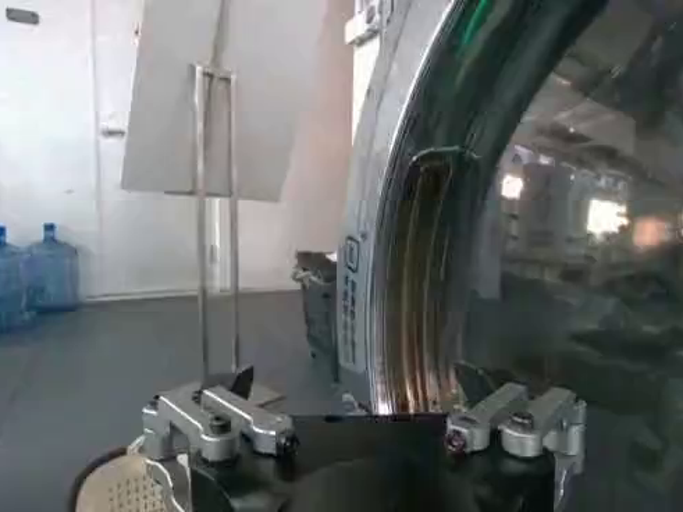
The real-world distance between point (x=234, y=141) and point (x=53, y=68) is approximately 2.46 m.
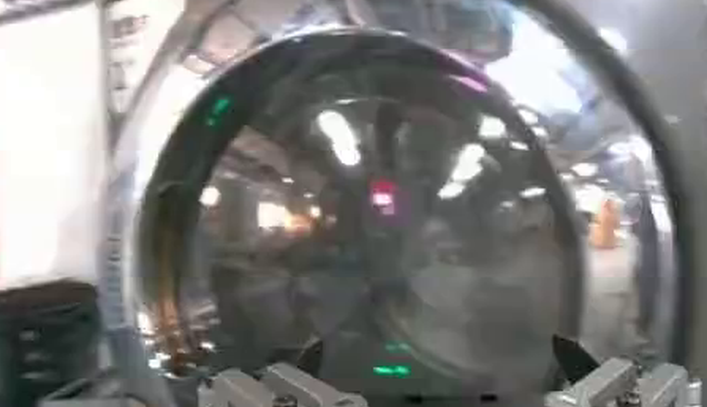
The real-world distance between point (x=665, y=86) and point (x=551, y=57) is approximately 0.09 m.
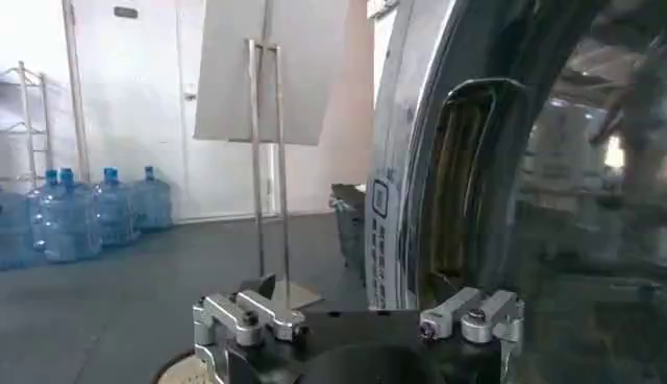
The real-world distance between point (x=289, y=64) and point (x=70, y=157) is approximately 2.57 m.
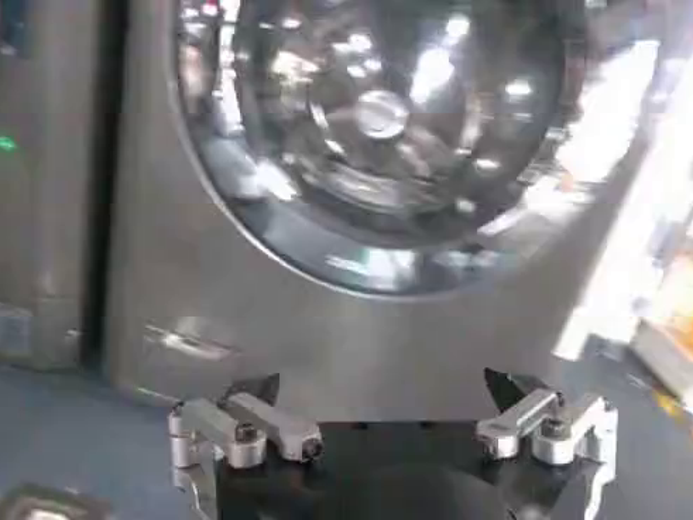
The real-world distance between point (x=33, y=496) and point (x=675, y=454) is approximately 1.28 m.
